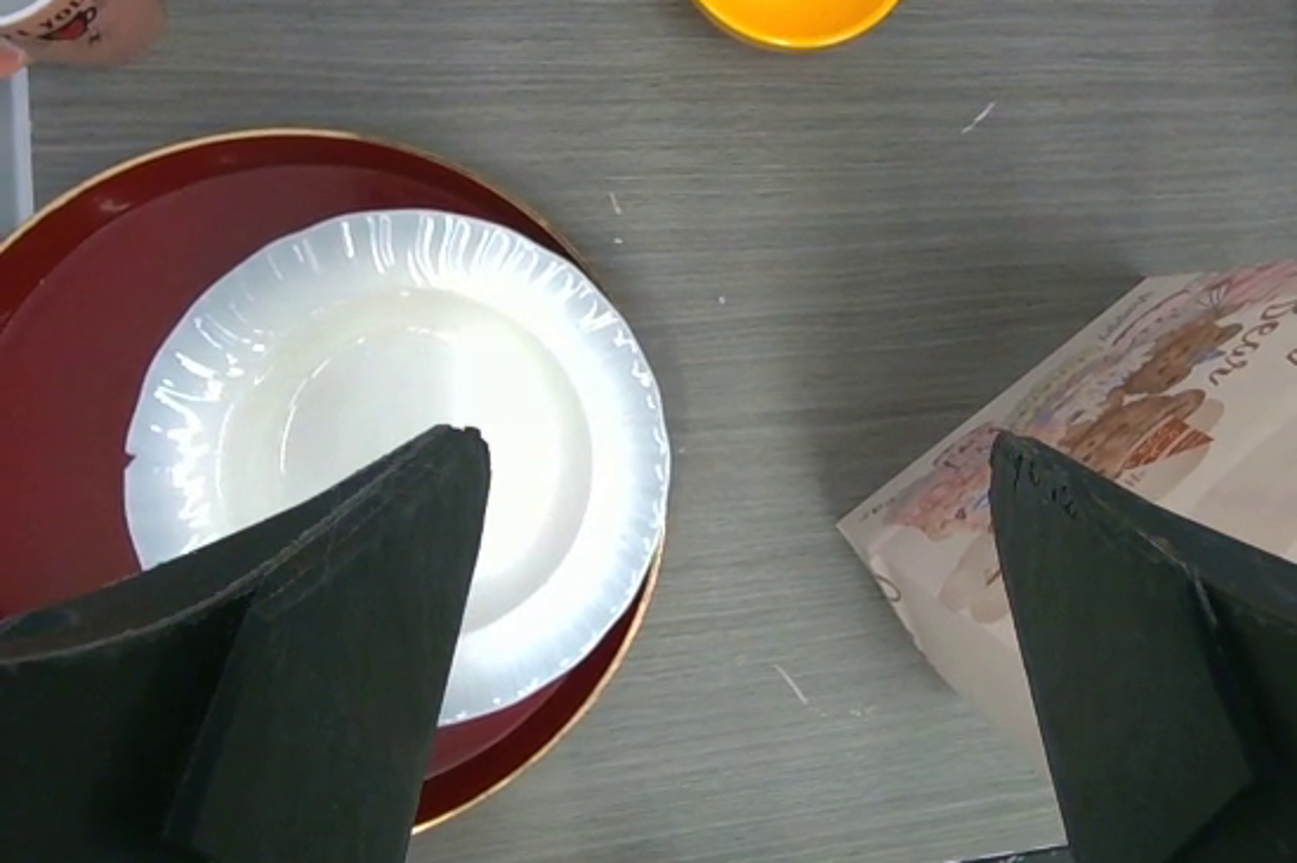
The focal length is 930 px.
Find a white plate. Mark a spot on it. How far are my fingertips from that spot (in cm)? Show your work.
Where the fingertips would meet: pixel (735, 446), depth ~ 14.9 cm
White plate: pixel (369, 328), depth ~ 38.8 cm
Forward = object depth - fingertip depth = 38.8 - 14.9 = 23.9 cm
Right of the fingertips ~ -16.0 cm
Down from the fingertips ~ -2.0 cm
Distance = sqrt(forward**2 + right**2 + down**2) = sqrt(23.9**2 + (-16.0)**2 + (-2.0)**2) = 28.8 cm
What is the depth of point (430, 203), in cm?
40.5
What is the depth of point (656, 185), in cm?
43.5
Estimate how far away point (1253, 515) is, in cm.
22.3
